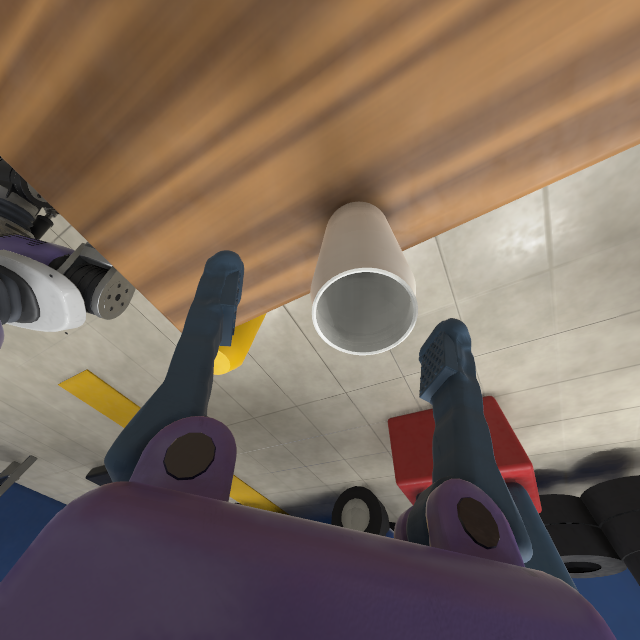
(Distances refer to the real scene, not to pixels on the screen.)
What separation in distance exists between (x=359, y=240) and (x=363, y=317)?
0.071 meters

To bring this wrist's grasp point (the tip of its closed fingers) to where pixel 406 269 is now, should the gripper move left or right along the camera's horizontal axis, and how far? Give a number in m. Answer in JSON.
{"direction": "right", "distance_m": 0.043}

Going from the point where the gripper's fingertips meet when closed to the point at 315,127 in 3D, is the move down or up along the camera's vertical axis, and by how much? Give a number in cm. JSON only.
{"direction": "up", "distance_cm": 17.3}

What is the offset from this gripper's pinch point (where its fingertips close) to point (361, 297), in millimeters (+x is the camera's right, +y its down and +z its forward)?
(29, -15, 106)

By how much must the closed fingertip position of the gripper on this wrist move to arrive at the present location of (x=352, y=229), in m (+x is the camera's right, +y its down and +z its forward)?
(0.014, -0.060, 0.052)

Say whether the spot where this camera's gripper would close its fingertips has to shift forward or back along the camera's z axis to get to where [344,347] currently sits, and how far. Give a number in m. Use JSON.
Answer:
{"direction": "forward", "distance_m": 0.039}

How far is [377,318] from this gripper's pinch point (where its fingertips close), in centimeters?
8.0

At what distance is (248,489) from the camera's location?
9.044 feet

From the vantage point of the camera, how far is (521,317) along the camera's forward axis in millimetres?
1281

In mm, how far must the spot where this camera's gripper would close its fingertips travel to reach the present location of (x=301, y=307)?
1240

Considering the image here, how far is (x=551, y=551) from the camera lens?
1070 millimetres

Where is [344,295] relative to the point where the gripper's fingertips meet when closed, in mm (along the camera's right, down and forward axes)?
(13, -17, 106)

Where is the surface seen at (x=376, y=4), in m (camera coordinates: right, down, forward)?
(0.043, -0.238, 0.192)

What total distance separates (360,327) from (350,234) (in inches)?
2.80

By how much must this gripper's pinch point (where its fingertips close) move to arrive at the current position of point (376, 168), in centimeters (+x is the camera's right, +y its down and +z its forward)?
(4.6, -14.3, 11.7)

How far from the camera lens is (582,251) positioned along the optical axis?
1.076 m

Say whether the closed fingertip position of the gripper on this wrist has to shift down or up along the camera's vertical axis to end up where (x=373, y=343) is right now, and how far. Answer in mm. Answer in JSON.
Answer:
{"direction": "down", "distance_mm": 23}

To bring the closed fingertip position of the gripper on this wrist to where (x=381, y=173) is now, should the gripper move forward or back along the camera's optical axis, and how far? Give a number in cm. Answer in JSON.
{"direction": "forward", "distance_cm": 11.9}

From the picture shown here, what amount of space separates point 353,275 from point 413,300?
0.466 ft

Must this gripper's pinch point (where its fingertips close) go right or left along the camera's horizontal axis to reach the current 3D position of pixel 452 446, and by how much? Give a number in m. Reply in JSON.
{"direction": "right", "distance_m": 0.031}
